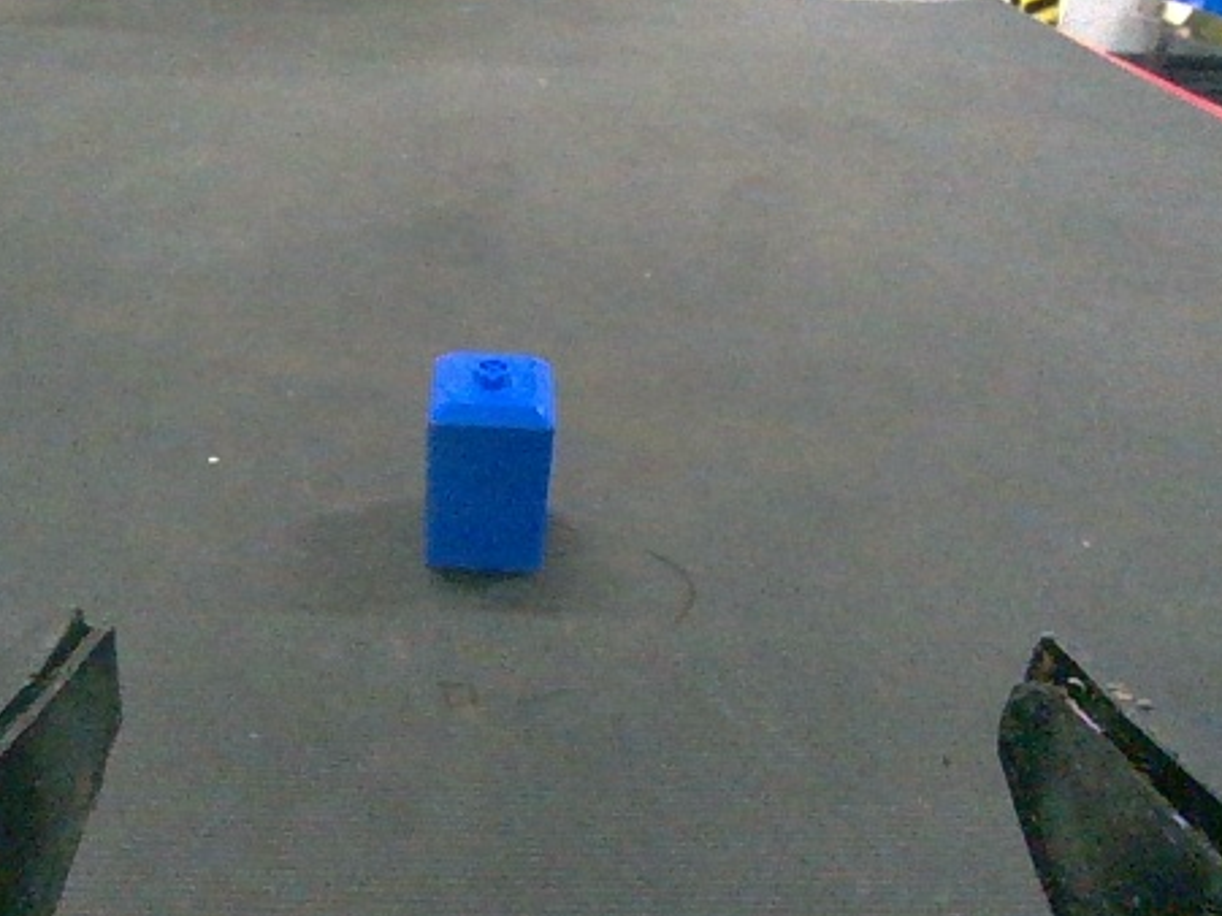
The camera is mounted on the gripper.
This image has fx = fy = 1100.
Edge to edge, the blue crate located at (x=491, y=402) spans 4.3 centimeters.
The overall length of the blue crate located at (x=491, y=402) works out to 8.2 centimeters.
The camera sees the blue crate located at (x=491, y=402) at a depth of 38.8 centimeters.
